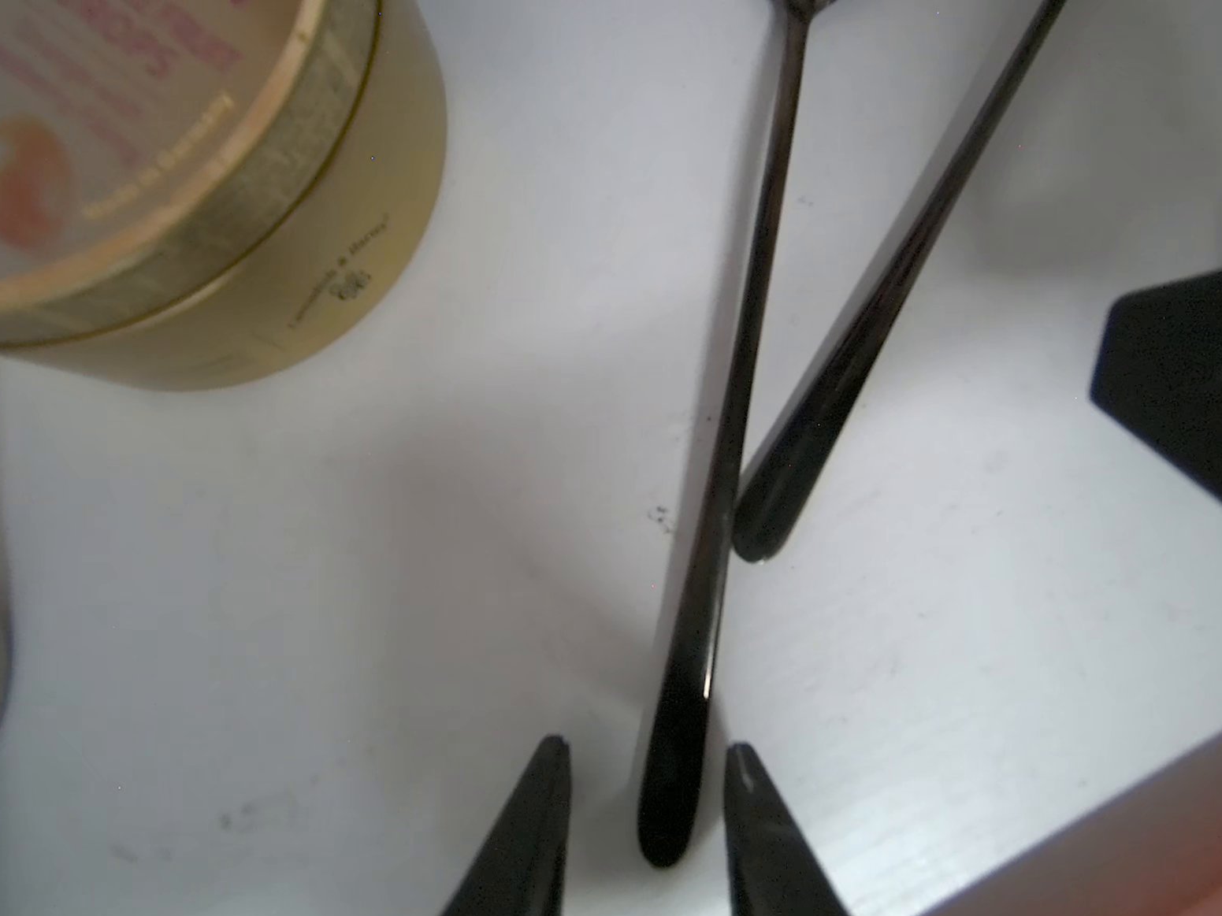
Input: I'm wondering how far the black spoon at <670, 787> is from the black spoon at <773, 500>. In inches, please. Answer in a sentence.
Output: The distance of the black spoon at <773, 500> from the black spoon at <670, 787> is about 2.0 in.
